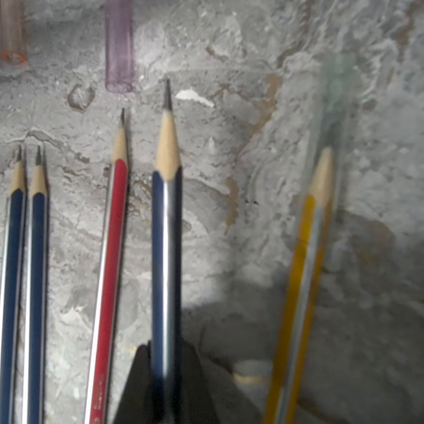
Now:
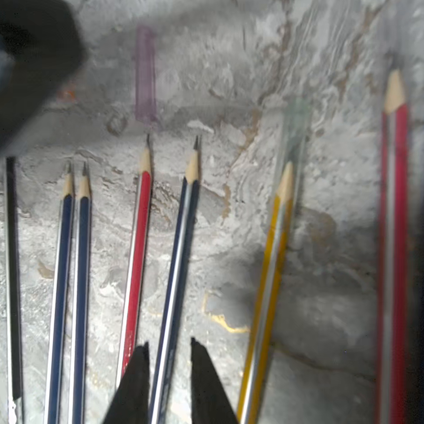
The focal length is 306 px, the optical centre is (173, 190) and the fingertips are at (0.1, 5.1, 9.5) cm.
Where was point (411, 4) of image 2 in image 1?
out of view
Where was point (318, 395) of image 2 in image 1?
out of view
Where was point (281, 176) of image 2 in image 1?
[313, 167]
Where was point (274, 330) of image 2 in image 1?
[303, 385]
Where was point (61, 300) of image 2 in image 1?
[10, 326]
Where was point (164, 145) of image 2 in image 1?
[145, 124]
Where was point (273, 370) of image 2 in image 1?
out of view
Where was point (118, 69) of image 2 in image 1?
[82, 22]
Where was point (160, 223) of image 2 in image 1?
[140, 230]
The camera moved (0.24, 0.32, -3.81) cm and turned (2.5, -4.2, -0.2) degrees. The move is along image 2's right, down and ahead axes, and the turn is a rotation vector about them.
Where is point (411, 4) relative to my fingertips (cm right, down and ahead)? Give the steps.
Same point in image 1: out of view, so can't triangulate
Depth ≈ 10.6 cm
Right of the camera ≈ 8.3 cm
Down from the camera ≈ -6.0 cm
Offset = (right, down, depth) − fingertips = (8.3, -6.0, 10.6) − (0.1, 5.1, 9.5) = (8.2, -11.1, 1.1) cm
Between the fingers? no
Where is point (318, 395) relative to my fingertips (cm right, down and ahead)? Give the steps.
Same point in image 1: out of view, so can't triangulate
Depth ≈ 10.7 cm
Right of the camera ≈ 5.1 cm
Down from the camera ≈ 6.7 cm
Offset = (right, down, depth) − fingertips = (5.1, 6.7, 10.7) − (0.1, 5.1, 9.5) = (5.0, 1.6, 1.2) cm
Between the fingers? no
